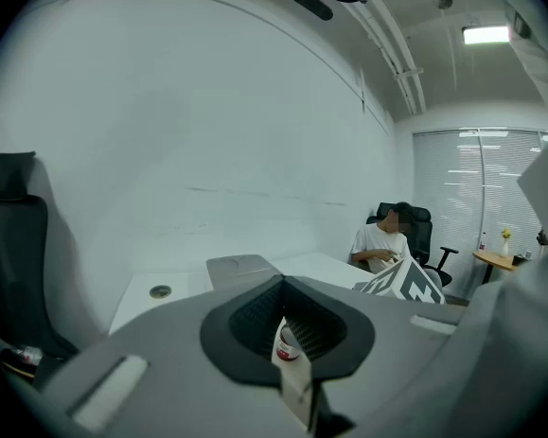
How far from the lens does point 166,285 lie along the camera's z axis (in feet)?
1.271

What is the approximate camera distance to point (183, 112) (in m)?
0.391

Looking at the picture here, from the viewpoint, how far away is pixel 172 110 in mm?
370

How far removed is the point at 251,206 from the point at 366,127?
1.423 meters

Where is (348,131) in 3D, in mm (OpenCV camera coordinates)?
(590, -698, 923)

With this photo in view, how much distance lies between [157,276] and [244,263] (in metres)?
0.322

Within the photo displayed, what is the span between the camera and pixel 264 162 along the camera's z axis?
23.73 inches

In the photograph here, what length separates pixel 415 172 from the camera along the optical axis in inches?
61.83

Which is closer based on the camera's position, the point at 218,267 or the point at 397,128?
the point at 218,267

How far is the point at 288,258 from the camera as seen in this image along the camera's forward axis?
2.442ft

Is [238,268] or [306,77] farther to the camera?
[306,77]

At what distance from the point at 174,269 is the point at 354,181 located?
1279 mm

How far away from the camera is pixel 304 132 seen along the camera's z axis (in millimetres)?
692

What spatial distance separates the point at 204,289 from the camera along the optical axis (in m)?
0.417

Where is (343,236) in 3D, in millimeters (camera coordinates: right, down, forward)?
(542, 149, 1051)

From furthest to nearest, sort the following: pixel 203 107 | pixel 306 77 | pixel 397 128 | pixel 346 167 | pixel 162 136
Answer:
pixel 397 128 > pixel 346 167 > pixel 306 77 > pixel 203 107 > pixel 162 136

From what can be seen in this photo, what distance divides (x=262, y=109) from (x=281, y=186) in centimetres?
37.9

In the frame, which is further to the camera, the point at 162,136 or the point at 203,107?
the point at 203,107

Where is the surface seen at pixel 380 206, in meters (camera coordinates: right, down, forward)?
(1.059, -0.107, 1.198)

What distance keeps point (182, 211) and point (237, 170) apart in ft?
0.847

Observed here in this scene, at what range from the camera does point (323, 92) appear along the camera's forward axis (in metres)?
0.722

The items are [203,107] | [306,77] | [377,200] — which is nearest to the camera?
[203,107]

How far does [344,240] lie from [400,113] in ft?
8.825
